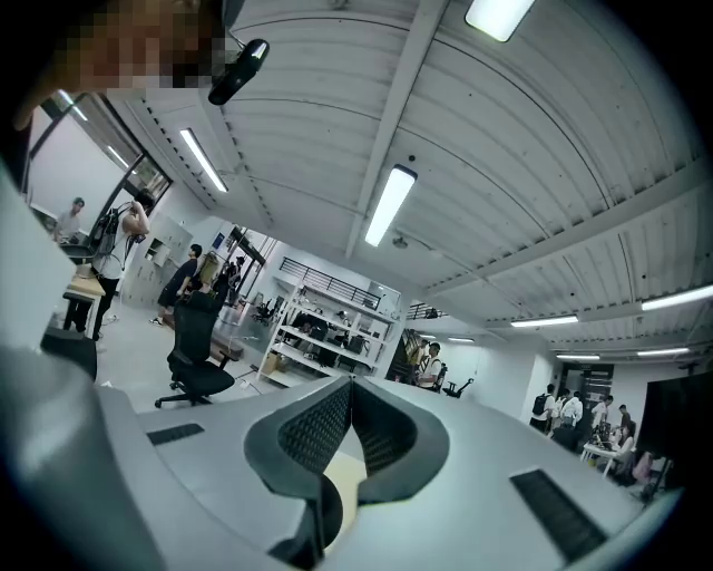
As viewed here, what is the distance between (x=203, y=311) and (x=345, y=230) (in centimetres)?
234.3

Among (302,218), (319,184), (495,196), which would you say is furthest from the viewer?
(302,218)

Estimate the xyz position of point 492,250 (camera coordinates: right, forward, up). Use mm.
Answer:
(1796, 1775, 537)

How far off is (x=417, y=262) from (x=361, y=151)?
79.41 inches

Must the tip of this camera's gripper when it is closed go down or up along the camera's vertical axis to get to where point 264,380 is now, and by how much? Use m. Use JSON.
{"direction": "down", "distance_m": 1.482}

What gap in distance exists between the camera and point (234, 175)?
78.98 inches

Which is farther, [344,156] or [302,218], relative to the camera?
[302,218]

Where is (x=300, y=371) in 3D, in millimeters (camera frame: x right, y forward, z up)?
(-1092, 3294, -1667)

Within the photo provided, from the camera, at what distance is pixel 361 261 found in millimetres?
3619

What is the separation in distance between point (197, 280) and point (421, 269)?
17.865 ft

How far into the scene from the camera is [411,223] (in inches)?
80.50

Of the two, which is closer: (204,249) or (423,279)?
(423,279)

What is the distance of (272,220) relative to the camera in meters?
3.397

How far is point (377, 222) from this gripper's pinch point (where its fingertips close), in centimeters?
184.4

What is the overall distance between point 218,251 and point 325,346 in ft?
15.797

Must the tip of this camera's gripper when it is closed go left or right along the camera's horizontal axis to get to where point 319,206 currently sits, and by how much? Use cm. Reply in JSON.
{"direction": "left", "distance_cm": 50.7}

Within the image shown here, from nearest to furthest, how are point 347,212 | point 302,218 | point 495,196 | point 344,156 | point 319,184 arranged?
point 495,196 → point 344,156 → point 319,184 → point 347,212 → point 302,218

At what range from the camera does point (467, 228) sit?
5.536 feet

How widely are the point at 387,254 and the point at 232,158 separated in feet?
9.535

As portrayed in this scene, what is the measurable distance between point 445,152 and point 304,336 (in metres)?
2.979

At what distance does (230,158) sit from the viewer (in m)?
1.672

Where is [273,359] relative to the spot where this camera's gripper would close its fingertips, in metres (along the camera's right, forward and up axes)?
(-1.321, 2.501, -1.080)

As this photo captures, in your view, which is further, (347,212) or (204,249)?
(204,249)

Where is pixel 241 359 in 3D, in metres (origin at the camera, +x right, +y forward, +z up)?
(-2.289, 3.005, -1.385)

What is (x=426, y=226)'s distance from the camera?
1990mm

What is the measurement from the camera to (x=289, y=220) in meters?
3.142

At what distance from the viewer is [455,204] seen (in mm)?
1494
